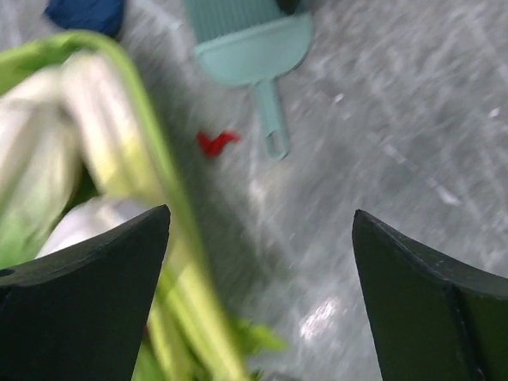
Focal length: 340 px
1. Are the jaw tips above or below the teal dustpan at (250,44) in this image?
below
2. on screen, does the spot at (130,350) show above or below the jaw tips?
below
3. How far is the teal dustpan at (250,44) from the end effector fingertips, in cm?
24.5 centimetres
